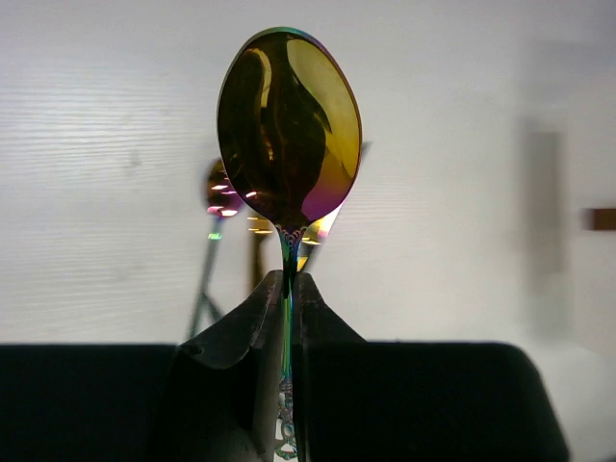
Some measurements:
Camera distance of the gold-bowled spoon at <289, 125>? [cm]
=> I'd estimate 11.7 centimeters.
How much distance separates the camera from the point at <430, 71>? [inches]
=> Maybe 16.4 inches.
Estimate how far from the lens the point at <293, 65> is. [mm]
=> Its depth is about 113 millimeters.
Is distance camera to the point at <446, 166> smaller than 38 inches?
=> yes
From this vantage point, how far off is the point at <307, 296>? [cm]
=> It's roughly 11.2 centimeters from the lens.
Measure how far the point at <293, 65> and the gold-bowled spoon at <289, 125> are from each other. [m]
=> Approximately 0.017 meters.
